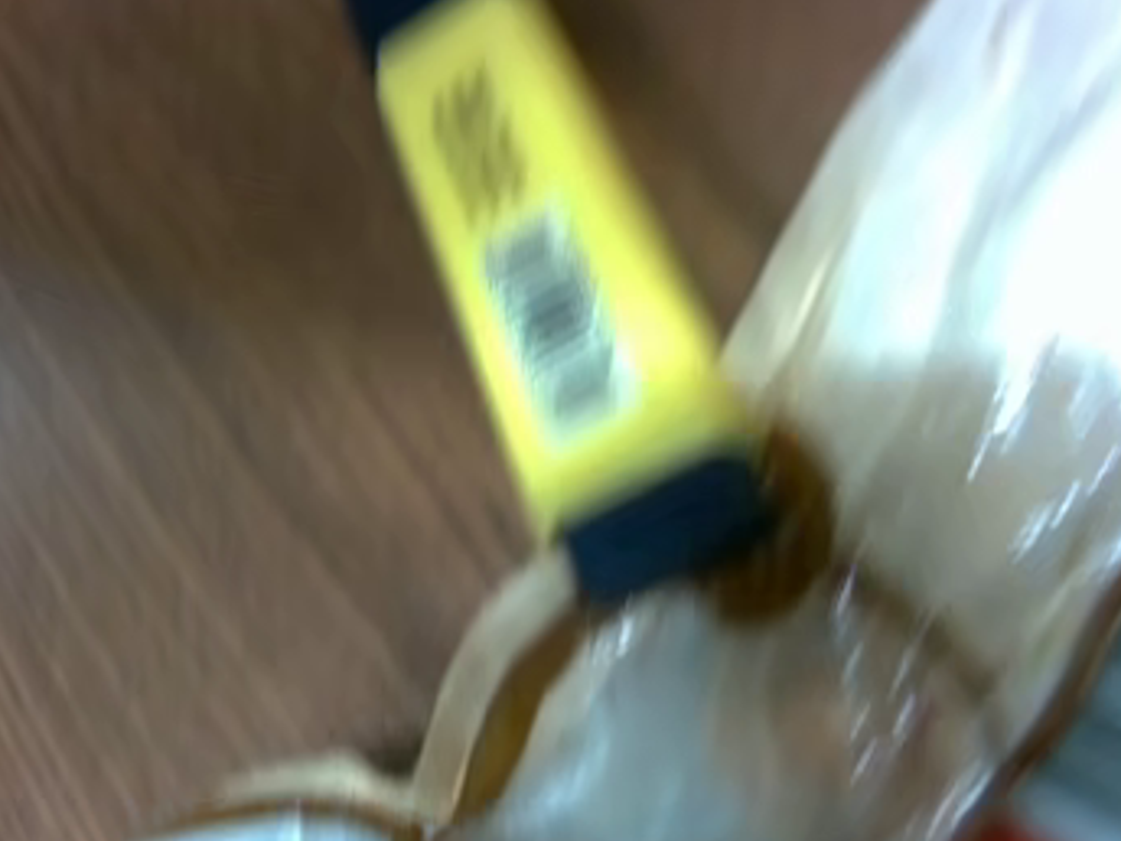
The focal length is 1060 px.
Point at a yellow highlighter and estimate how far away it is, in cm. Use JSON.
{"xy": [627, 425], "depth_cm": 11.3}
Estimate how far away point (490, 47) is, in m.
0.136
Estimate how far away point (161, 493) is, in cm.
17.5
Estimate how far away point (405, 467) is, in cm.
15.6
